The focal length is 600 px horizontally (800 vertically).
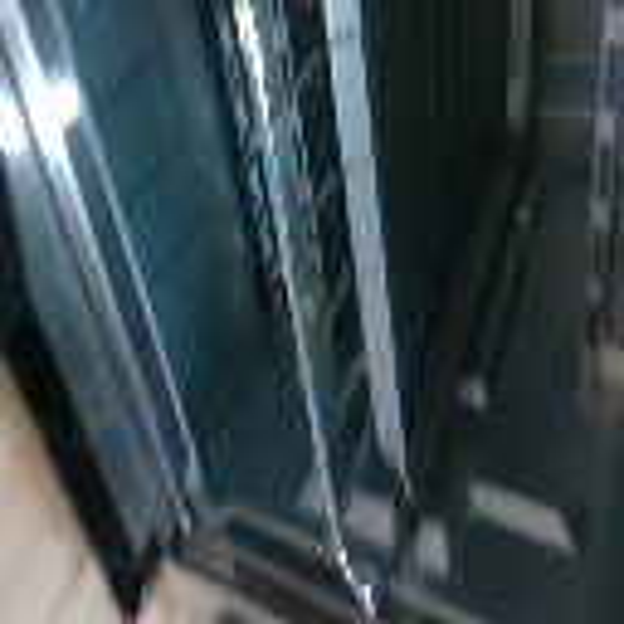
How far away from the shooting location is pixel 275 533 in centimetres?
21.6

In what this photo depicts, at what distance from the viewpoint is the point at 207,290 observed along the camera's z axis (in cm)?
24.2

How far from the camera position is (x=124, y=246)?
0.196m

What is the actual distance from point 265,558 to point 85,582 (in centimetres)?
6.3

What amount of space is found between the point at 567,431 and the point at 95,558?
17.1 centimetres

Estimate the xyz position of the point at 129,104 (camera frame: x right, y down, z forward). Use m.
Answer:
(-0.060, -0.050, 0.198)

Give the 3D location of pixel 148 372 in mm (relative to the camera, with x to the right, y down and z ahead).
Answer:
(-56, 16, 207)

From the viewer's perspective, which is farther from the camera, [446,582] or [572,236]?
[572,236]

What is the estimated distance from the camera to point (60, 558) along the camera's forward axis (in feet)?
0.669

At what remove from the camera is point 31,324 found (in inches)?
6.84

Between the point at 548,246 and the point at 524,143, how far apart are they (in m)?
0.057

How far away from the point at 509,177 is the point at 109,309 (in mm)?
203

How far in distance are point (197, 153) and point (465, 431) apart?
0.420 ft

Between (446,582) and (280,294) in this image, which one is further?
(280,294)

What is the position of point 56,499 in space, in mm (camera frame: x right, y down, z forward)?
(-84, 47, 200)

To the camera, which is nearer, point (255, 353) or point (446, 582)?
point (446, 582)

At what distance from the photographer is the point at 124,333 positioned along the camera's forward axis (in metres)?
0.196

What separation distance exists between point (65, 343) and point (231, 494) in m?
0.078

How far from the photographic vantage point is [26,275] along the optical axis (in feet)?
0.557

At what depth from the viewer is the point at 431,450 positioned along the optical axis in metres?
0.217

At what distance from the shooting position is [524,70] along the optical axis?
12.40 inches
